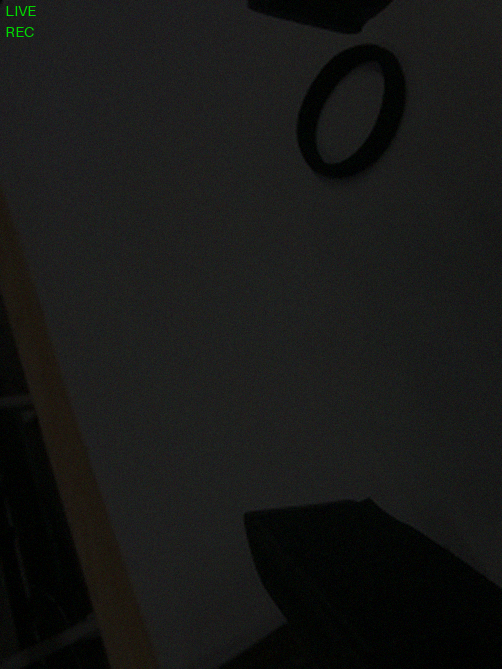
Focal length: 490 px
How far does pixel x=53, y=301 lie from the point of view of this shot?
36.7 cm.
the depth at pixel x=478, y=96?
16.0 cm.
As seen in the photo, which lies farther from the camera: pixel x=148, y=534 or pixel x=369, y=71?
Pixel x=148, y=534.
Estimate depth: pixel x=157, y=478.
28.4 cm.
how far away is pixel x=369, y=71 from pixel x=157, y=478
23.1 cm.
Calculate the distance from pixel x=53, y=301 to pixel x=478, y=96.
31.0 cm.
